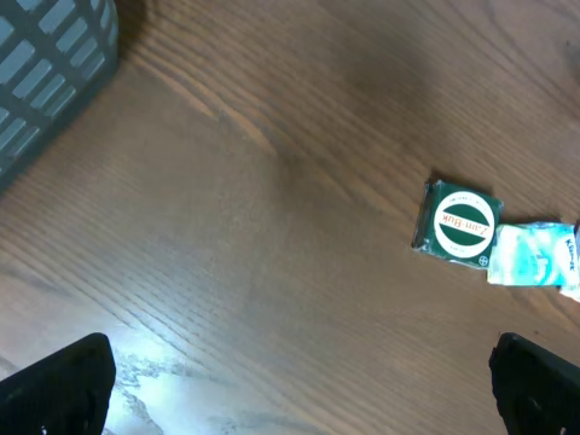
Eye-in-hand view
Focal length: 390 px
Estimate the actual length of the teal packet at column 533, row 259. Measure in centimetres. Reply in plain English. The estimate for the length of the teal packet at column 533, row 259 is 7.6 centimeters.
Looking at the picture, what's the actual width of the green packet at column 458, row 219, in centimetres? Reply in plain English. The breadth of the green packet at column 458, row 219 is about 6.4 centimeters.
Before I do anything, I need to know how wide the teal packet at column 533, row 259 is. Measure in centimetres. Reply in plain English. To fit around the teal packet at column 533, row 259, the fingers should spread 5.3 centimeters.
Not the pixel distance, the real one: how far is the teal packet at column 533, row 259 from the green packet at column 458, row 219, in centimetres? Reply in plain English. A string stretched from the teal packet at column 533, row 259 to the green packet at column 458, row 219 would measure 7.4 centimeters.
